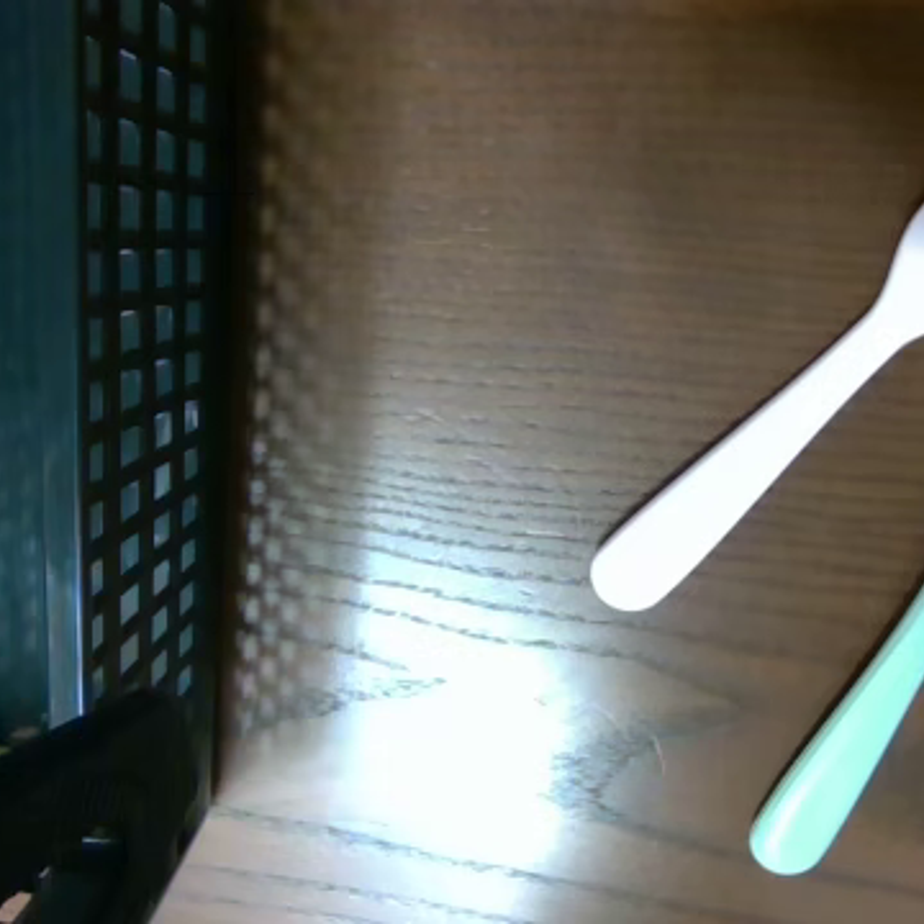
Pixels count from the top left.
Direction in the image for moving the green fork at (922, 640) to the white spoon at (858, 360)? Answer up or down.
up

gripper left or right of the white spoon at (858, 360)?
left

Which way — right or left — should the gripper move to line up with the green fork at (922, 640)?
right

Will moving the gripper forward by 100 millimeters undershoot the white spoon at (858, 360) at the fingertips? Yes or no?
yes

